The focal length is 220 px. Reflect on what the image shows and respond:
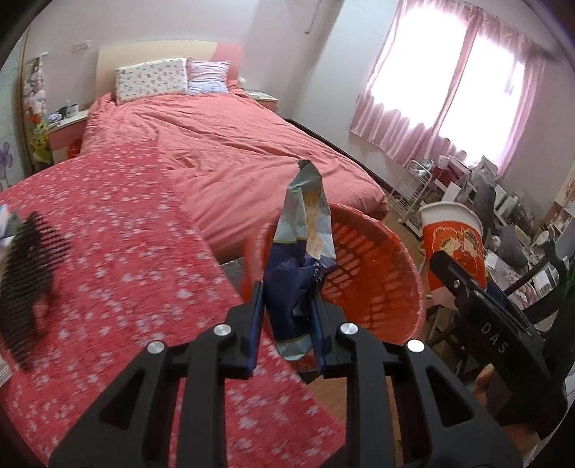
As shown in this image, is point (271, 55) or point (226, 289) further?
point (271, 55)

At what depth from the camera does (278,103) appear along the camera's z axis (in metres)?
2.60

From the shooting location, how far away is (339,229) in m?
0.39

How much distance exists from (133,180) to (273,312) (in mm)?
307

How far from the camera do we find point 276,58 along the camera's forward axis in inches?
80.37

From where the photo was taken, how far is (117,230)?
8.09 inches

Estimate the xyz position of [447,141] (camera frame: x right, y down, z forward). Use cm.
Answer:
(151.9, -88.6, 153.6)

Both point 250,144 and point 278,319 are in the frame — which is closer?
point 278,319

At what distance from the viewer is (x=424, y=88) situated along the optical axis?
149.7cm

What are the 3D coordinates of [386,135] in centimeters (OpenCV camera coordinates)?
(105.7, -105.0, 199.2)

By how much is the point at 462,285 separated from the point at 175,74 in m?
2.17

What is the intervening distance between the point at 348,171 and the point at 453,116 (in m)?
1.48

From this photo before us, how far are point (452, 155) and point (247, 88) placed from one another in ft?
7.64

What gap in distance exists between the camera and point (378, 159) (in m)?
2.24

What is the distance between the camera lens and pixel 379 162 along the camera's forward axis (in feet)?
7.37

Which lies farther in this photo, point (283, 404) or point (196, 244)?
point (196, 244)

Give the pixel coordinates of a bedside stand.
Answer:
(68,133)

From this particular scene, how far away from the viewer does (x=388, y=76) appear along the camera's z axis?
1.71 m
